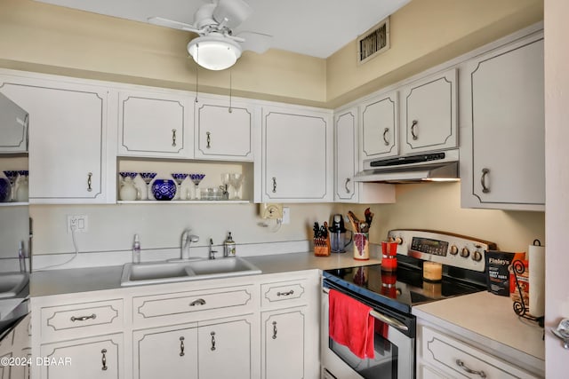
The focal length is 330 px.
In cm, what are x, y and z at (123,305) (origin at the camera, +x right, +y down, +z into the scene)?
(-88, 64, 179)

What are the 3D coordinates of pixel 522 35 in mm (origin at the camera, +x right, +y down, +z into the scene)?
(1038, -675, 1433)

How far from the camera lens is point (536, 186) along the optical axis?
1.34 metres

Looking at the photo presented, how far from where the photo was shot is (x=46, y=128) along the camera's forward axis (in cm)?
196

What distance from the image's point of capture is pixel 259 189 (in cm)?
248

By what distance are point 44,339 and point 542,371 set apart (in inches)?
83.5

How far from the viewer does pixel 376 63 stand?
206cm

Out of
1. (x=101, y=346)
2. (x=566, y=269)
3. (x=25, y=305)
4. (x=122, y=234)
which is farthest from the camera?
(x=122, y=234)

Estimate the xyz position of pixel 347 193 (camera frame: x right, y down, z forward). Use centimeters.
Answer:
(49, 3, 256)

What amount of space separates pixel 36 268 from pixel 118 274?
0.57 m

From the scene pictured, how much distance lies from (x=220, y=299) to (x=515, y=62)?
76.5 inches

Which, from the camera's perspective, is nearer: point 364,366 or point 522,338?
point 522,338

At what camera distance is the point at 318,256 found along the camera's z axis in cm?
265

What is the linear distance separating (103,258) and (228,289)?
0.96 metres

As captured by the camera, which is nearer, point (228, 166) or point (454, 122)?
point (454, 122)

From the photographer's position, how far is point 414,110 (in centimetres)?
193

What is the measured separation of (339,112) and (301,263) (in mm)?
1247

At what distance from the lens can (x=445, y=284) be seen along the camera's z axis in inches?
73.7

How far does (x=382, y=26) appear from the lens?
2.00 meters

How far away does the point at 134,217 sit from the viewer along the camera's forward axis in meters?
2.37

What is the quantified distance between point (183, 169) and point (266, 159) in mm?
638

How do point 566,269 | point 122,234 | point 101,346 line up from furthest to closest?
point 122,234, point 101,346, point 566,269

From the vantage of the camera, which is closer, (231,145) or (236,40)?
(236,40)
